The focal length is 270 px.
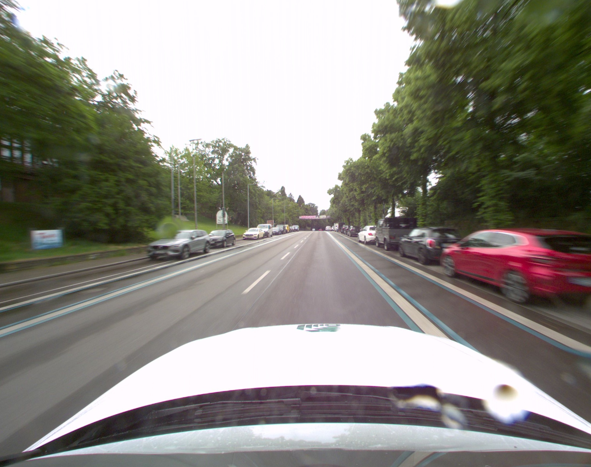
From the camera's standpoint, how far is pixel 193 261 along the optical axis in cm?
1290

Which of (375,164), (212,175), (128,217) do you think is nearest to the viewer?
(128,217)

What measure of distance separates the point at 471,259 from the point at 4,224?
895 inches

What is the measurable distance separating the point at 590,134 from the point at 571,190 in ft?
10.4

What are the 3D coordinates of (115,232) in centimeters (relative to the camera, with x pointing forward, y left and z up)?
(1945, 1228, 8)

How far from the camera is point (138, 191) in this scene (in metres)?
17.8

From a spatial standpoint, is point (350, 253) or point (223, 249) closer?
point (350, 253)

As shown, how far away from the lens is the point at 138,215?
1795cm

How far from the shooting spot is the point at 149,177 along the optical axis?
63.5ft

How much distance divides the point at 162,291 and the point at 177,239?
794 centimetres

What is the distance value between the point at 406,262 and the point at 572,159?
12412 millimetres

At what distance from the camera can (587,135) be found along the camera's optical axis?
11.1 m

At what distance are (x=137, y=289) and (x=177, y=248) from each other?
702 centimetres

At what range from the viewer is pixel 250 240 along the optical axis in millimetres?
30585

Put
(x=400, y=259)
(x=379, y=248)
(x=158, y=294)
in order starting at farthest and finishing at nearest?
1. (x=379, y=248)
2. (x=400, y=259)
3. (x=158, y=294)

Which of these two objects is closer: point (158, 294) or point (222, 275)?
point (158, 294)

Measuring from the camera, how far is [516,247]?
16.2ft

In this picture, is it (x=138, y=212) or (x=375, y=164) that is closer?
(x=138, y=212)

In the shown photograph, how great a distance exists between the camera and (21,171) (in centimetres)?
1711

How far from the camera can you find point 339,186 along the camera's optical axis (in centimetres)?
5631

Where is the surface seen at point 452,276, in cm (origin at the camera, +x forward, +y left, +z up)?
(730, -448, -120)

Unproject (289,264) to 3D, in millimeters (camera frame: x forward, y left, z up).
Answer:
(10126, 160, -1140)

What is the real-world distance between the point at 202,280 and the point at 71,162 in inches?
545
